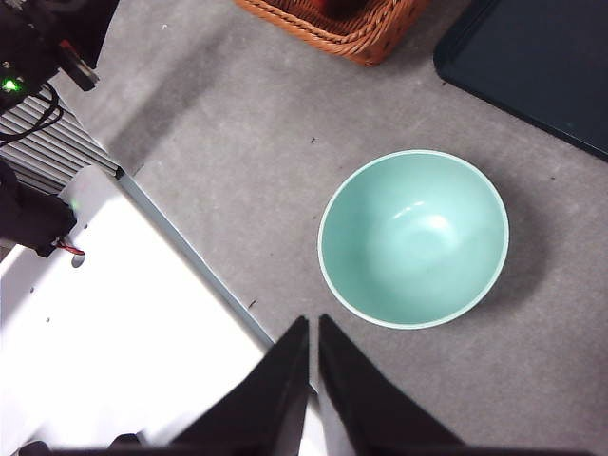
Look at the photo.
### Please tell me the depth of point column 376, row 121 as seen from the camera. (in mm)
372 millimetres

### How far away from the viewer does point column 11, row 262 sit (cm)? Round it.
51 centimetres

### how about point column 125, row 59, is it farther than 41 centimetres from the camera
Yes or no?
Yes

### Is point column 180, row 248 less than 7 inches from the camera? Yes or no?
No

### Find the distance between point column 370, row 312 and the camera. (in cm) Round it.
27 centimetres

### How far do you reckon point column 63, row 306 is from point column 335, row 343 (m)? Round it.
0.44 metres

